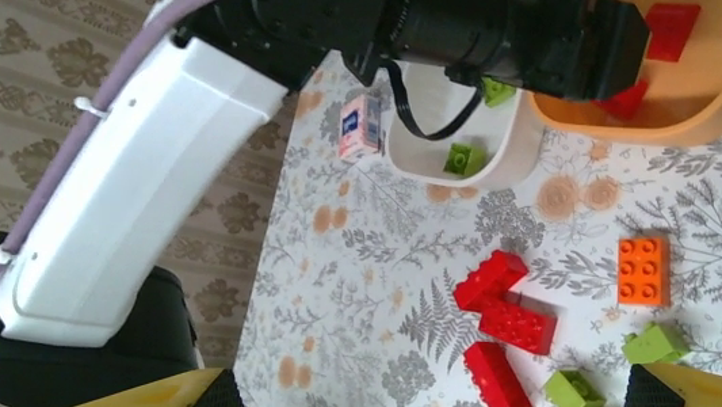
### Moving a pointer leftward across the image, is the orange lego seen at (642, 265) reached after the red lego seen at (500, 390)? Format: JSON
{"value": "no"}

### With x increasing to the right across the image, is the x-coordinate of the red lego seen at (500, 390) less than that of the orange lego seen at (642, 265)? Format: JSON
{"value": "yes"}

### In a Cartesian frame with y pointing up over the image, would subtracting the y of the red lego seen at (500, 390) from the y of the orange lego seen at (642, 265) give a negative or positive number? Format: JSON
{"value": "positive"}

